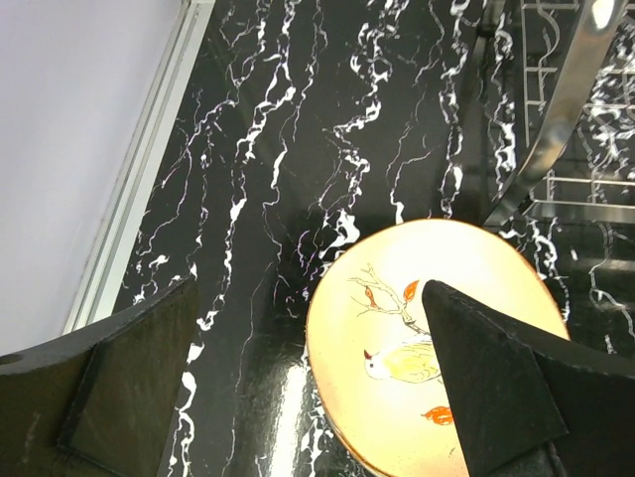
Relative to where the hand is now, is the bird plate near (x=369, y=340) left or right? right
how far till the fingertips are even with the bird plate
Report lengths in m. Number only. 0.066
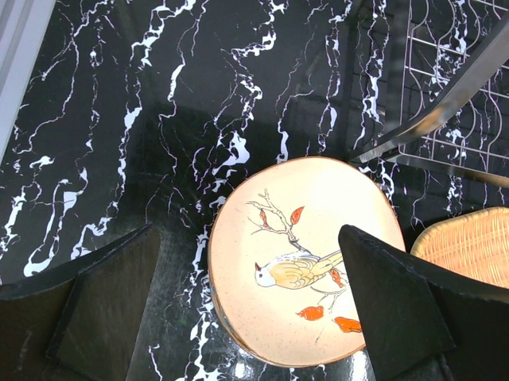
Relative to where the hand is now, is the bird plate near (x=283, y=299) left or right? right
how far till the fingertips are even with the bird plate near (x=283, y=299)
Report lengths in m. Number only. 0.037
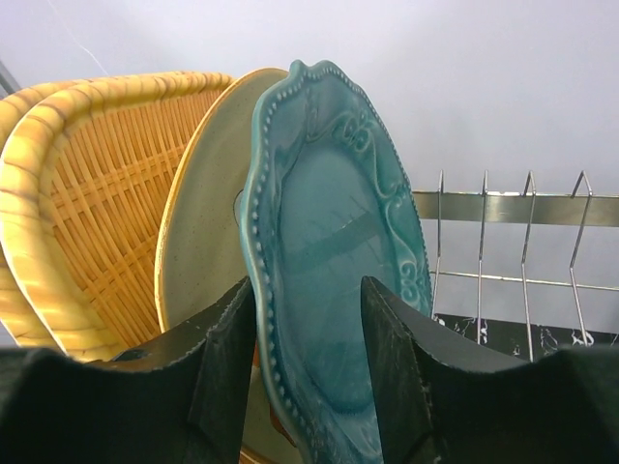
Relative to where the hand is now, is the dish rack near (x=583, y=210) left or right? right
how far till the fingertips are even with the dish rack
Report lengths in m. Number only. 0.101
